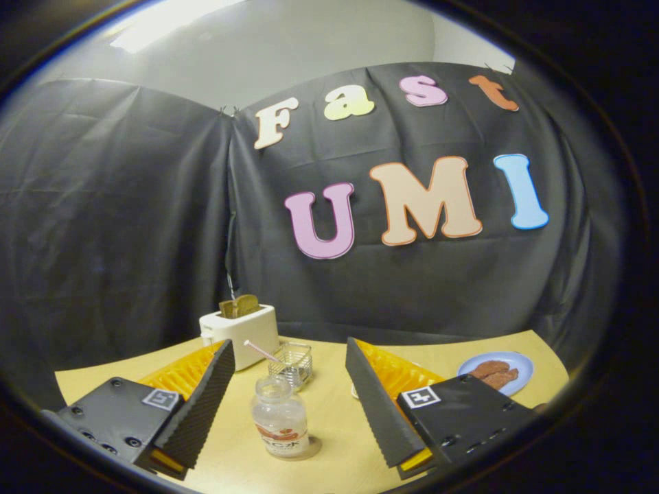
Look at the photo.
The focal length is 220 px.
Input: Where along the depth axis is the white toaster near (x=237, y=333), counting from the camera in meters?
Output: 0.496
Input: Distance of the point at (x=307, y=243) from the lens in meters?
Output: 0.943
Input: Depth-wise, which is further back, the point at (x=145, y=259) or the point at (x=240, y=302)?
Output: point at (x=145, y=259)
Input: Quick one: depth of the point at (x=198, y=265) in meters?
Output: 1.007
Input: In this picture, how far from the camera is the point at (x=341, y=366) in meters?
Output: 0.518
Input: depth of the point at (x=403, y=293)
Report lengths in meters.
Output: 0.759
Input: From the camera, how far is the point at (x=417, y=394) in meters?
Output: 0.067
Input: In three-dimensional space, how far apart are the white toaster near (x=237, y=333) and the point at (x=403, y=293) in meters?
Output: 0.565
